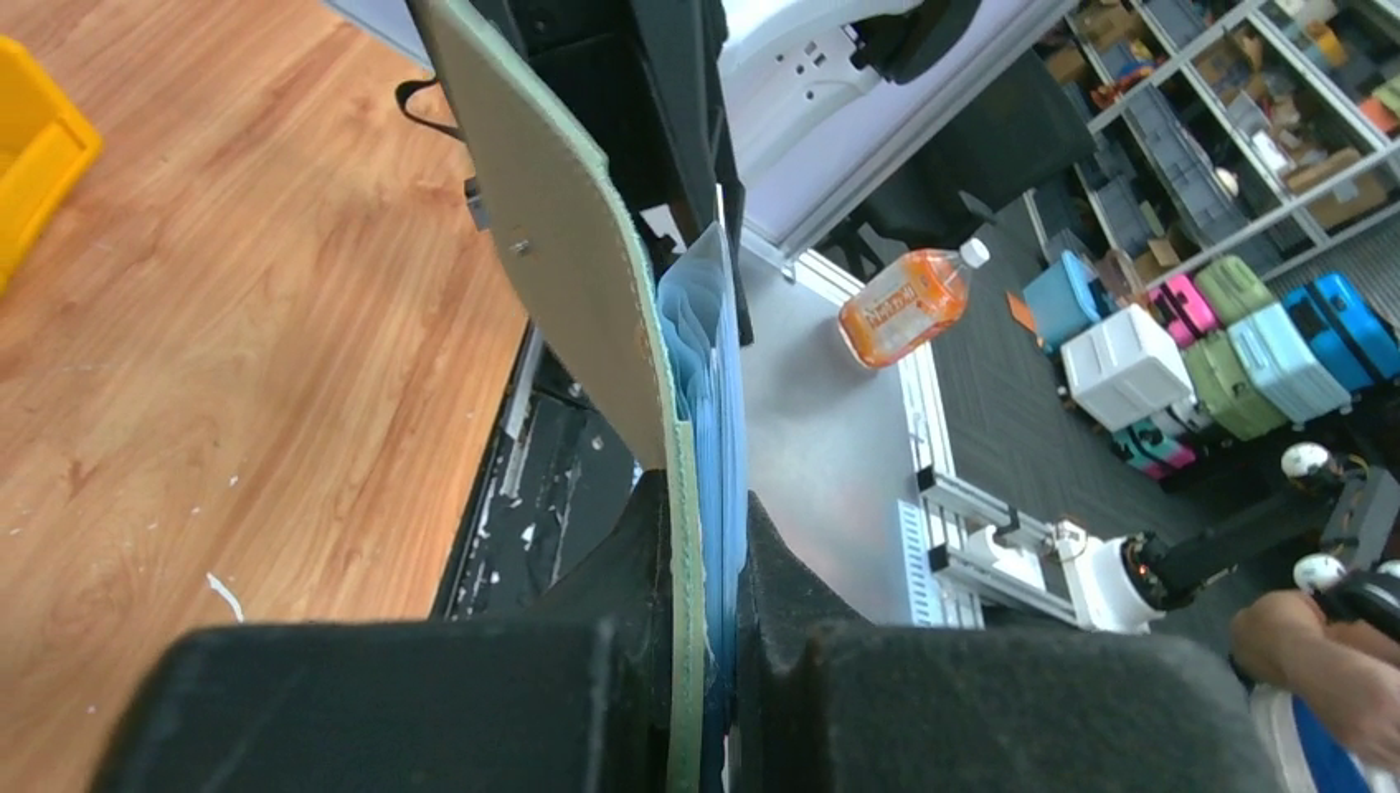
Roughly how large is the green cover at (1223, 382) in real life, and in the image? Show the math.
True span ≈ 57.7 cm
Opposite edges: (1195, 343), (1260, 434)
Span in pixels = √((1260 - 1195)² + (434 - 343)²) = 112 px
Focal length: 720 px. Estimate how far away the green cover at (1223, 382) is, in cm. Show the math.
Distance from the camera = focal length · true span / span in pixels = 720 · 57.7 / 112 = 370.9 cm
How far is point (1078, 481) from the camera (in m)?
3.437
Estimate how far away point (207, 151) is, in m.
0.525
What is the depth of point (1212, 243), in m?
4.066
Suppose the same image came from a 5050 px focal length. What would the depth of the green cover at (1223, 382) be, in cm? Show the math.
Distance from the camera = focal length · true span / span in pixels = 5050 · 57.7 / 112 = 2601.7 cm
